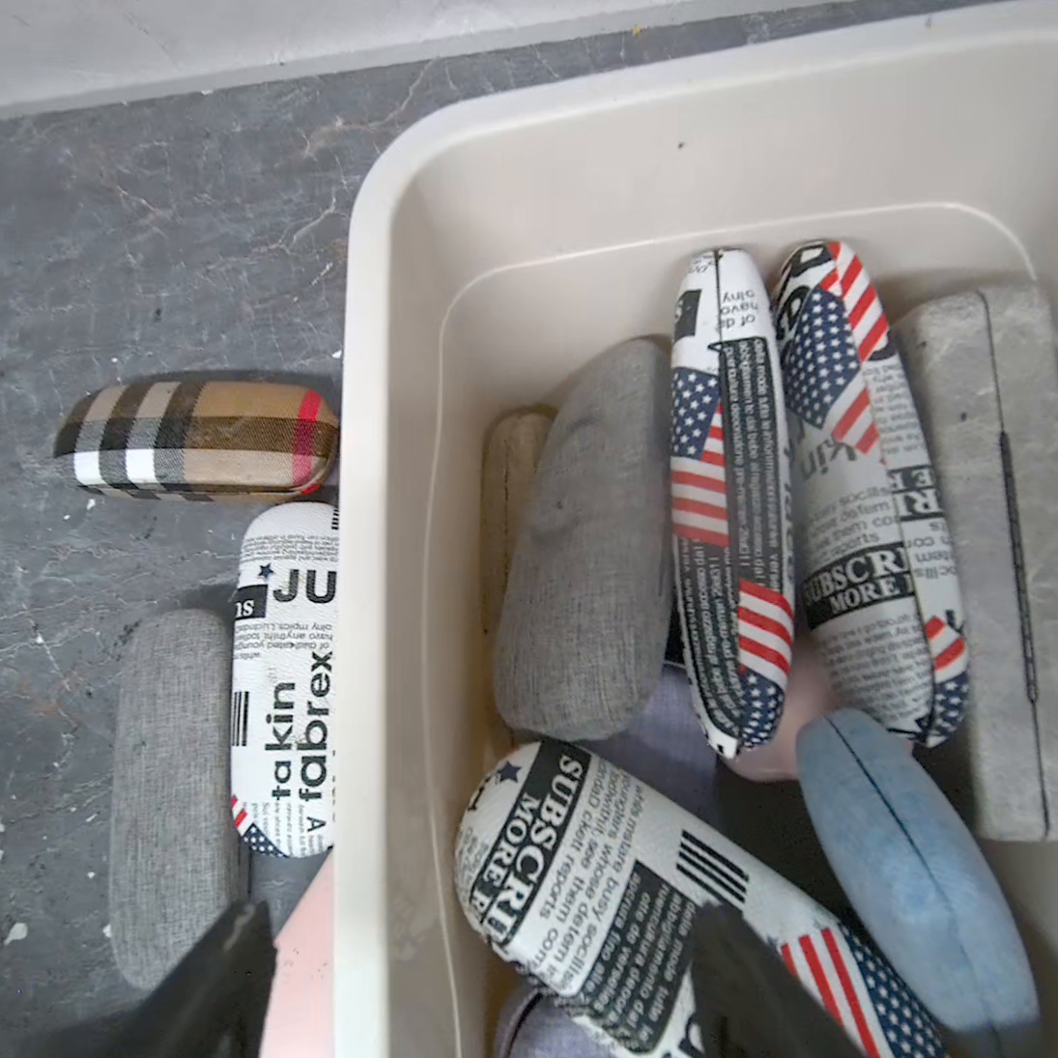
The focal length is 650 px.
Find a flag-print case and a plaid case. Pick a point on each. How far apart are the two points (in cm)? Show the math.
Flag-print case: at (728, 503), depth ≈ 20.4 cm
Plaid case: at (201, 440), depth ≈ 34.2 cm
Offset in the image plane ≈ 23.1 cm
Depth offset = 34.2 − 20.4 = 13.8 cm
Distance = √(offset in the image plane² + depth offset²) = √(23.1² + 13.8²) = 26.9 cm
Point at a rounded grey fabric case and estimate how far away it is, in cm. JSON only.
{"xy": [586, 555], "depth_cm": 21.3}
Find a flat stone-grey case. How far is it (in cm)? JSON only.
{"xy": [1005, 564], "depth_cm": 19.5}
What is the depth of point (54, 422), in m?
0.406
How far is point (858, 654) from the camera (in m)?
0.198
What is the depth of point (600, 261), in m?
0.238
